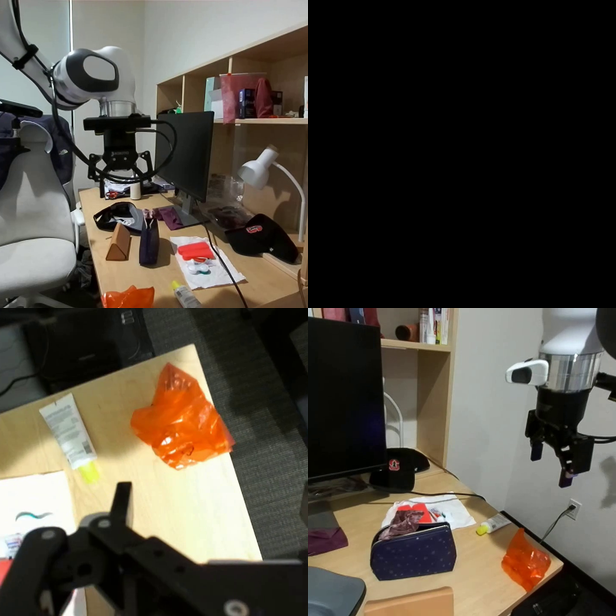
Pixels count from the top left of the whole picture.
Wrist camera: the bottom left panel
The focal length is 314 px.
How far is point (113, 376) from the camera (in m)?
0.434
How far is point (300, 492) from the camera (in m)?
1.228
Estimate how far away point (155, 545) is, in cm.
9.5
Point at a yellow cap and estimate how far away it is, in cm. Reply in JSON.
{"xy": [89, 473], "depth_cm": 43.5}
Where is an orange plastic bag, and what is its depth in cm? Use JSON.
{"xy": [181, 423], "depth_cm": 40.5}
